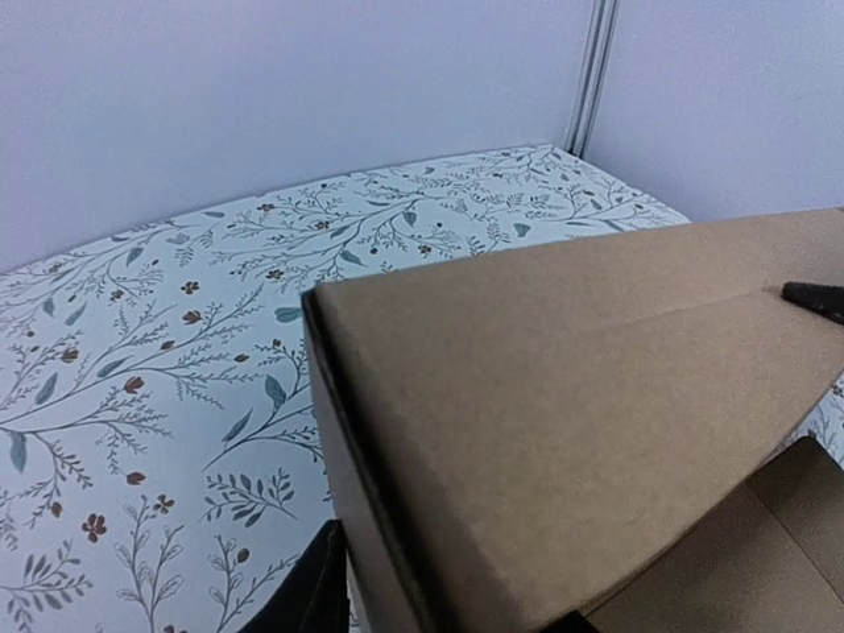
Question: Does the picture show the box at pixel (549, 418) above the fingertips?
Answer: yes

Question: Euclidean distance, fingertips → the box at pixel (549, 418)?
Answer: roughly 2.5 inches

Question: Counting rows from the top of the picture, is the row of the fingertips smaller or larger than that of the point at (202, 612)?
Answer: smaller

